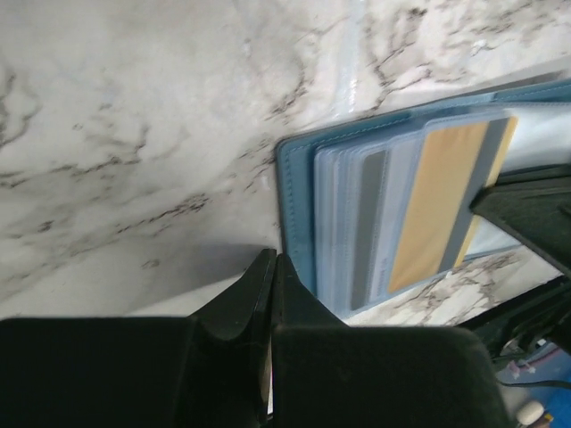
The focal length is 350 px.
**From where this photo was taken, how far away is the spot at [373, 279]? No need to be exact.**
17 cm

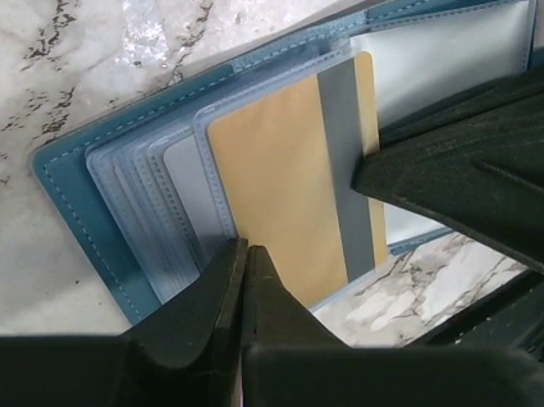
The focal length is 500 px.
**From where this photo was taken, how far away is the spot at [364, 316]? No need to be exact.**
24 cm

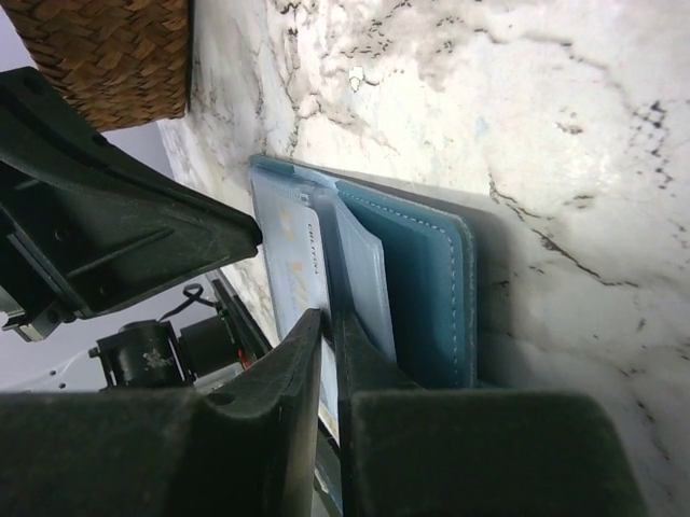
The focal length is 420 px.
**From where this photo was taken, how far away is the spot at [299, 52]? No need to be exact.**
13 cm

